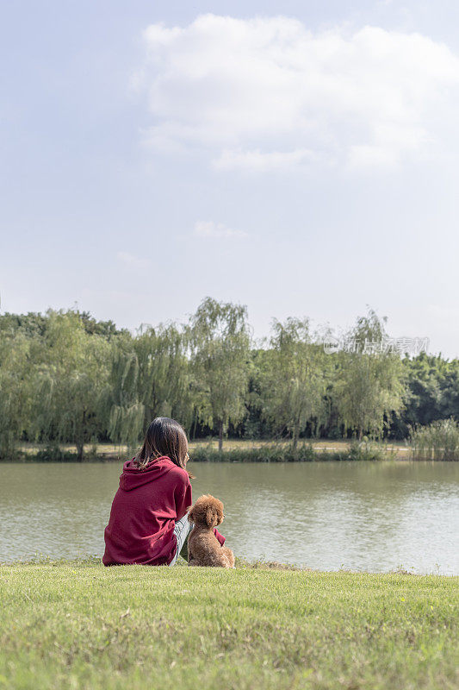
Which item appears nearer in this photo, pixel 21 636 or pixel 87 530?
pixel 21 636

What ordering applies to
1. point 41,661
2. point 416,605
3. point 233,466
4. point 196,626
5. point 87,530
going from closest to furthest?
point 41,661, point 196,626, point 416,605, point 87,530, point 233,466

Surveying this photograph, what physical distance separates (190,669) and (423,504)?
15.0 metres

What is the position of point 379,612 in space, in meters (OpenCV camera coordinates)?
(0.80, 1.44, 3.29)

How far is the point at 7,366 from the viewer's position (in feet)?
89.5

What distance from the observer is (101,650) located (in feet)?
8.13

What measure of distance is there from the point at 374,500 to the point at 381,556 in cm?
699

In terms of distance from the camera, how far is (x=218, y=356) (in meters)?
28.3

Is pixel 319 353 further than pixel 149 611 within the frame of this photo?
Yes

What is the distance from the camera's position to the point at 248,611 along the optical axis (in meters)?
3.19

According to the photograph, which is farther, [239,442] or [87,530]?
[239,442]

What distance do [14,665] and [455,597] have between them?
2717 millimetres

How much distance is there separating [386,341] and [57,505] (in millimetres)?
20615

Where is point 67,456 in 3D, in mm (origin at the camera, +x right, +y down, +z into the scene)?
(-7165, 4936, 27094)

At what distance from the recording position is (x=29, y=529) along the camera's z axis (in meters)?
11.5

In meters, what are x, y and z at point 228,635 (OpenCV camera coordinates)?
(0.00, 1.30, 2.75)

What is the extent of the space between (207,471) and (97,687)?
21.8 meters

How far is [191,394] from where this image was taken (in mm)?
27000

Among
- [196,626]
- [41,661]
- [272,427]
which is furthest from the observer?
[272,427]

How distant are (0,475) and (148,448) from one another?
58.9ft

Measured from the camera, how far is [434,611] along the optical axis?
11.0ft

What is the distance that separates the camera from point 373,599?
3.71 m

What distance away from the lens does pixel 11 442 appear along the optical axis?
26234 millimetres
